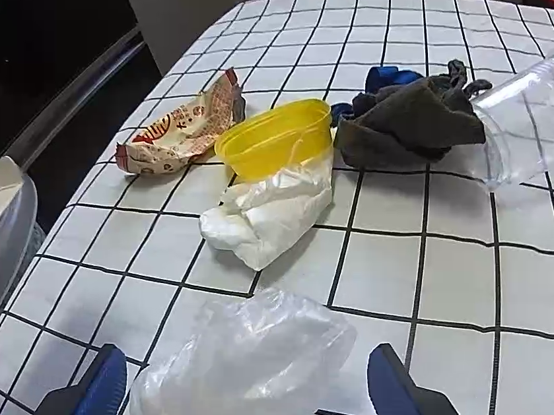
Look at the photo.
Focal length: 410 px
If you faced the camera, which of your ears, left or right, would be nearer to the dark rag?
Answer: left
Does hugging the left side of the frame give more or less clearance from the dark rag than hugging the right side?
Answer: more
